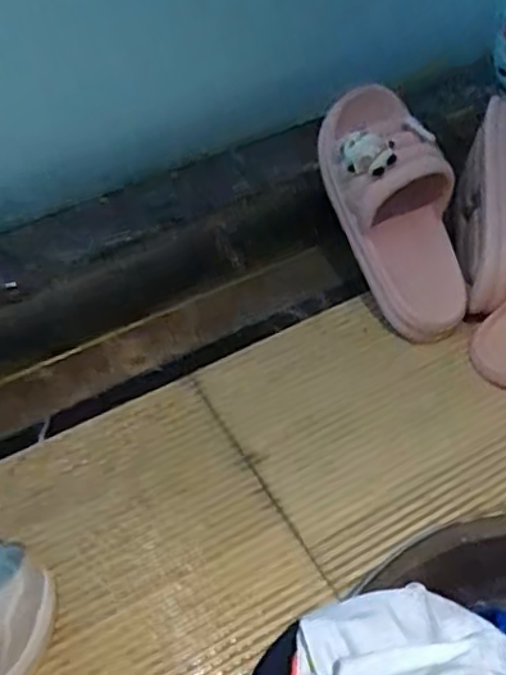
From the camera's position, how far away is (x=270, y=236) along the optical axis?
76.1 centimetres

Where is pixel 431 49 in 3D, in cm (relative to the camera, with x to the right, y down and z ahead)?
(18.1, -28.6, 77.4)

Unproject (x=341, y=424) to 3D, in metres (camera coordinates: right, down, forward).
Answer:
(0.080, 0.079, 0.670)

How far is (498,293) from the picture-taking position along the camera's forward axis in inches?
28.05

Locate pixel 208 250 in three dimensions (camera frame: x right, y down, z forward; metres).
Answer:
(-0.041, -0.082, 0.748)

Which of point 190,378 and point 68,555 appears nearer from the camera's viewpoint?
point 68,555

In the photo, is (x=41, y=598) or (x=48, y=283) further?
(x=48, y=283)

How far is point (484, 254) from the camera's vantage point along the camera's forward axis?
72.3 cm

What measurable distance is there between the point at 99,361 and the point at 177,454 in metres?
0.163

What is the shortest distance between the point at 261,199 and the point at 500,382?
290mm

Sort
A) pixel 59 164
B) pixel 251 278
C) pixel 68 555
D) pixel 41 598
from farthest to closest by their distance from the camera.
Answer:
pixel 251 278
pixel 59 164
pixel 68 555
pixel 41 598

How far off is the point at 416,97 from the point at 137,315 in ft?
1.213

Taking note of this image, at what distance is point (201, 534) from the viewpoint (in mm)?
611

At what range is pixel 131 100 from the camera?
0.653 m

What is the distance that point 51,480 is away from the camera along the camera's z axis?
25.77 inches

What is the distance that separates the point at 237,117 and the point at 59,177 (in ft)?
0.559

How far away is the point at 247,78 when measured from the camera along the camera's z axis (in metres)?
0.695

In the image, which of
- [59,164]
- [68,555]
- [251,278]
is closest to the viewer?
[68,555]

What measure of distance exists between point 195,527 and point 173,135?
352 millimetres

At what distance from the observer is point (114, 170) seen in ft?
2.380

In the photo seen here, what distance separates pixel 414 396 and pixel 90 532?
309mm

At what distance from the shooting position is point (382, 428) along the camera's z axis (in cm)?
66.6
